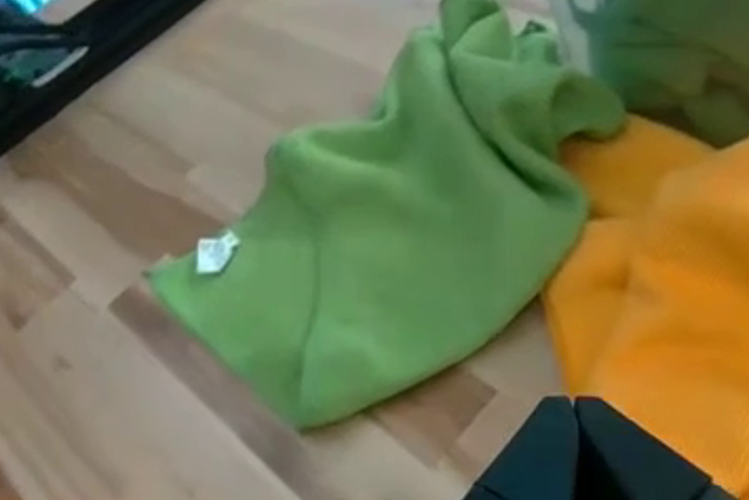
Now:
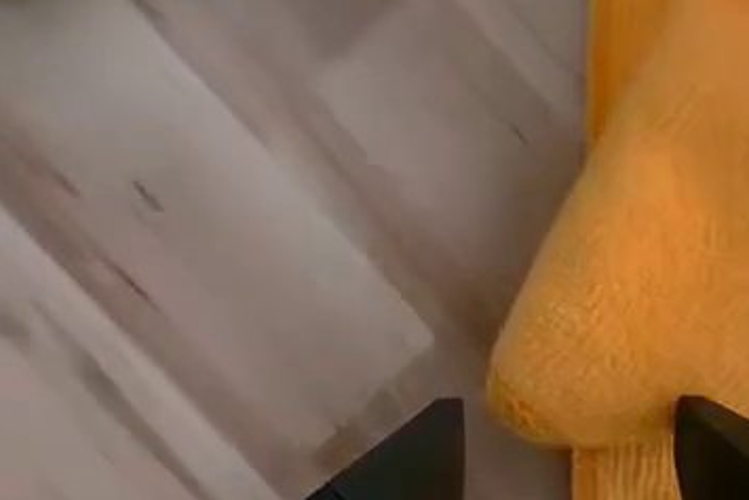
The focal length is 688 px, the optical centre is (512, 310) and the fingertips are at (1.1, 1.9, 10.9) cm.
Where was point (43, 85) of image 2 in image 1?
[343, 470]
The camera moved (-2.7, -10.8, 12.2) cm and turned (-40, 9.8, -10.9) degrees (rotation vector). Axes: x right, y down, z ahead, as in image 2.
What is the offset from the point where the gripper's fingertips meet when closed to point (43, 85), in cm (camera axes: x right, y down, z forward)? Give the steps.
Match in image 1: (343, 470)
Lens distortion: small
With the camera's turn undone = (343, 470) rotated by (40, -9.8, 10.9) degrees = (199, -102)
Shift in y = -102 − 85 = -187 px
Pixels from centre = -102 − 310 = -412 px
Depth = (focal length × move down − pixels from centre × move ahead) / shift = (688 × (-10.8) − (-412) × 12.2) / (-187) = (-7430.4 − (-5026.4)) / (-187) = -2404 / (-187) = 12.9 cm
Right of the camera ≈ -9.0 cm
Down from the camera ≈ -4.2 cm
From the fingertips = (right, down, depth) − fingertips = (-9.0, -4.2, 12.9) − (1.1, 1.9, 10.9) = (-10.1, -6.1, 2.0) cm
Between the fingers? no
